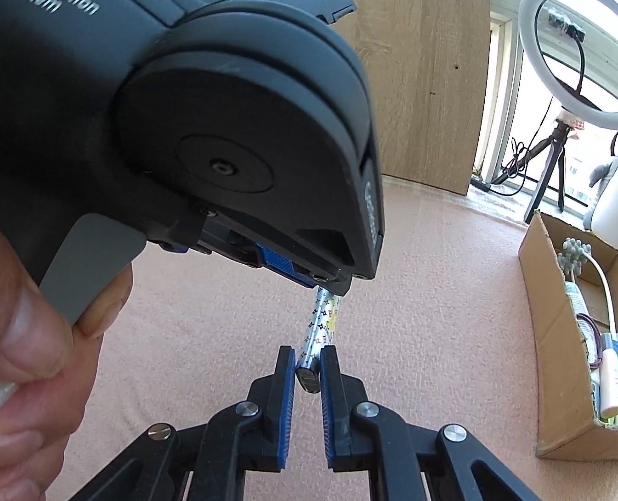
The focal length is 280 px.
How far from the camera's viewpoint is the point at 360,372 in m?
0.166

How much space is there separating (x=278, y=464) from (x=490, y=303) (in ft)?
0.749

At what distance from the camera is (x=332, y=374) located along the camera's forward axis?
9.2 cm

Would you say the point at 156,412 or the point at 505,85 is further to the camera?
the point at 505,85

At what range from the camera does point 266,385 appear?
0.276 ft

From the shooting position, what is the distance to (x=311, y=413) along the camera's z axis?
0.144 meters

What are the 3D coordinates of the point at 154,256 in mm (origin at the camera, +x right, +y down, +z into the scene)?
(-158, 3, 260)

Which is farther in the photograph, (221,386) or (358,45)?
(358,45)

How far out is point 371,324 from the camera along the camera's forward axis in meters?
0.197

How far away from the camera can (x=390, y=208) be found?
1.098 feet

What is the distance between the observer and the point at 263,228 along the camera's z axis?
81 millimetres

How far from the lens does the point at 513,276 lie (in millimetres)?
238

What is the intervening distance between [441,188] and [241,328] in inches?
14.12

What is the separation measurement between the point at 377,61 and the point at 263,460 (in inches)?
18.20

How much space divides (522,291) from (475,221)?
0.407 ft

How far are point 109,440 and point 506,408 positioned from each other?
264 millimetres

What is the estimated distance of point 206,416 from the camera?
0.455 ft

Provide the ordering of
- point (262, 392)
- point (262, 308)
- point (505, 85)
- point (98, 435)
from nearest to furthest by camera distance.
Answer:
1. point (262, 392)
2. point (98, 435)
3. point (262, 308)
4. point (505, 85)

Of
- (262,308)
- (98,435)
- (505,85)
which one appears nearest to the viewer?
(98,435)

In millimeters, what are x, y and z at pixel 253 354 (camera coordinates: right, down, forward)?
(-37, 69, 176)

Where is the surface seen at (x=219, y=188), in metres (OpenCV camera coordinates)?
(-0.019, -0.014, 0.058)

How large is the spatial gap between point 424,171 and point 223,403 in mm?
400

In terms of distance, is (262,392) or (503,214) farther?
(503,214)
